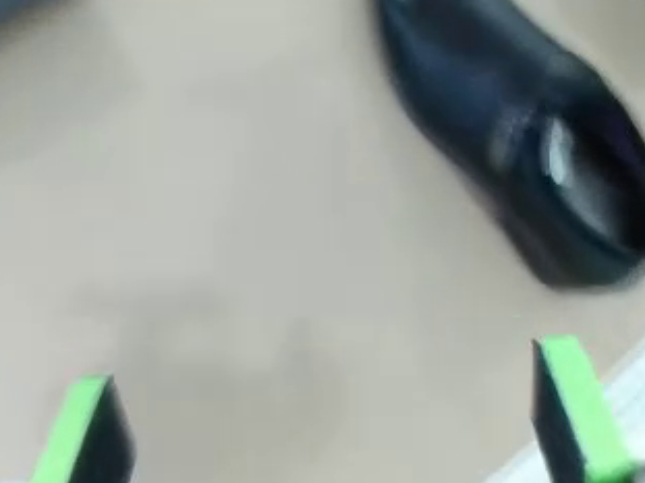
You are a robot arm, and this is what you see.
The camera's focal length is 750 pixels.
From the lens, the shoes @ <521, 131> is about 0.402 metres away.
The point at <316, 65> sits 0.462 metres from the camera.
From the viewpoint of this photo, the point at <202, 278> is 0.431 metres away.
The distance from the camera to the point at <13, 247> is 0.408 metres.
